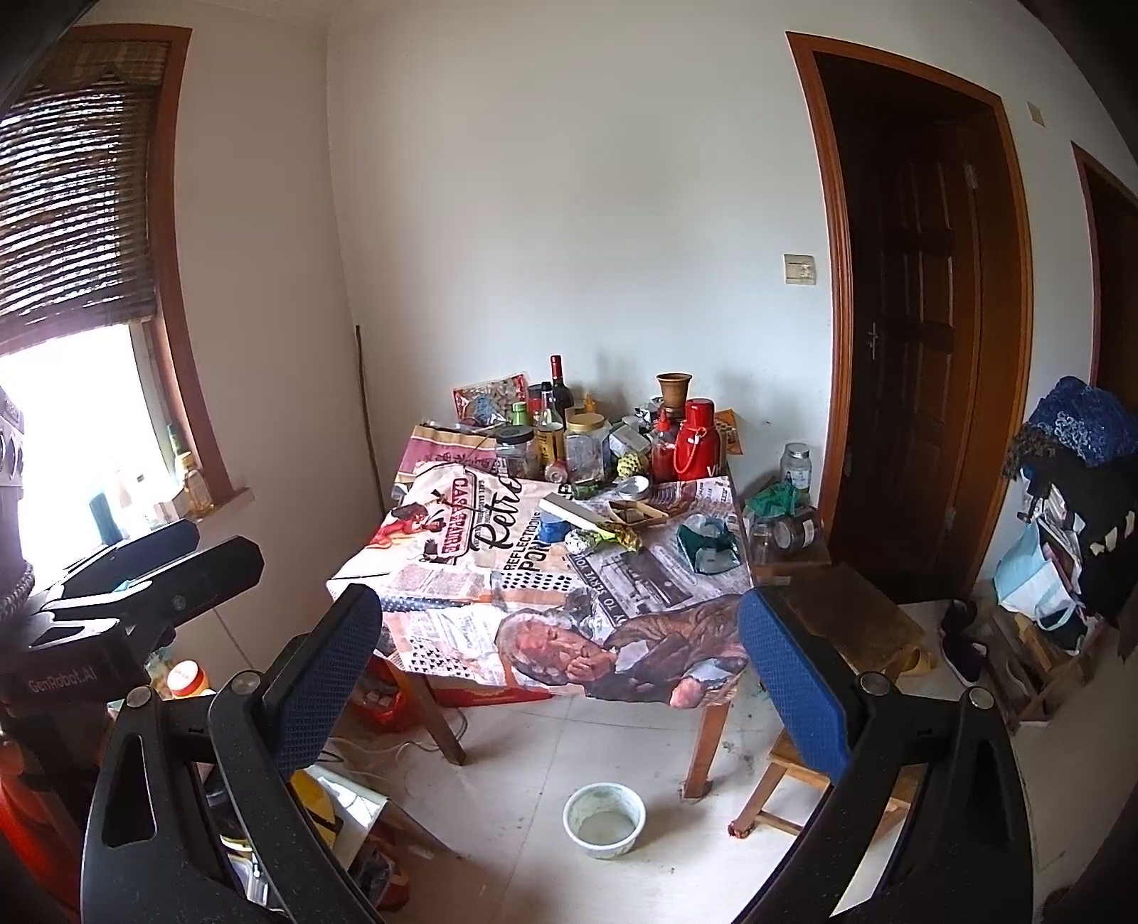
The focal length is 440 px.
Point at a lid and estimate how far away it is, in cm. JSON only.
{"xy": [582, 421], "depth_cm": 99.6}
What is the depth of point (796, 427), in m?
1.150
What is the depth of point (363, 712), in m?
1.082
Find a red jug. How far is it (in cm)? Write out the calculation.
Pixel: (697, 444)
Endpoints: (697, 398), (697, 478)
Span in the image = 478 − 398 = 80 px
True span ≈ 17.1 cm
Distance = focal length × true span / span in the image = 440 × 17.1 / 80 = 94.1 cm
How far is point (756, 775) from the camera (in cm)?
88.4
